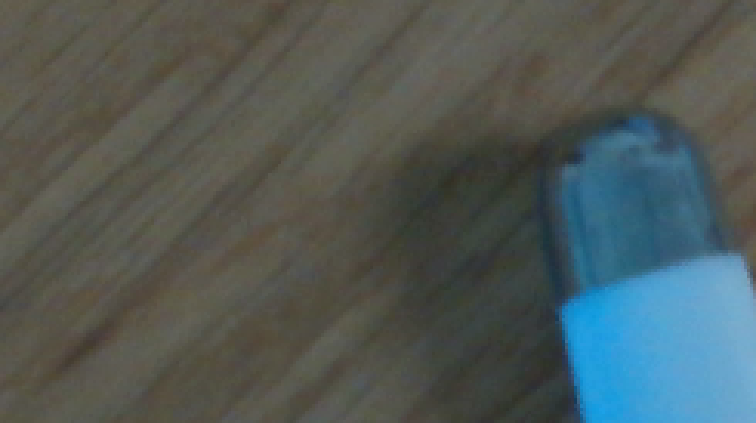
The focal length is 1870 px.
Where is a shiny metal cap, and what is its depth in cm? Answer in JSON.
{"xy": [627, 186], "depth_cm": 13.9}
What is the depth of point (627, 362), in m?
0.137
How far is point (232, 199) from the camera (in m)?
0.152
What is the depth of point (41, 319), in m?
0.151
